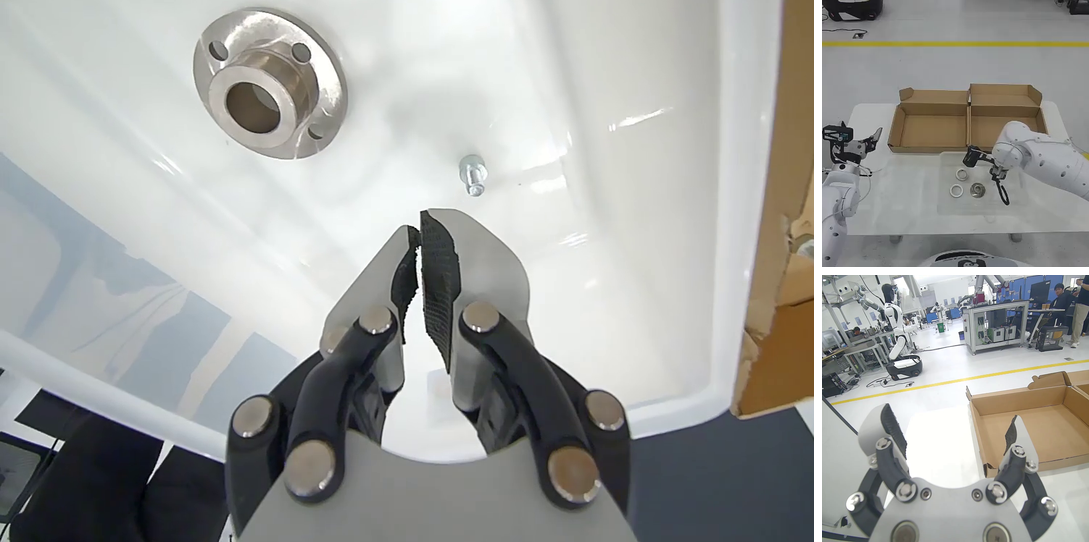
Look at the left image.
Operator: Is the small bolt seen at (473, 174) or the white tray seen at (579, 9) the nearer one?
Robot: The white tray.
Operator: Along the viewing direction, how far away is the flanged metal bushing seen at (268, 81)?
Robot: 12.0 cm.
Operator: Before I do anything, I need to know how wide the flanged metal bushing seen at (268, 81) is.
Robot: 5.1 cm.
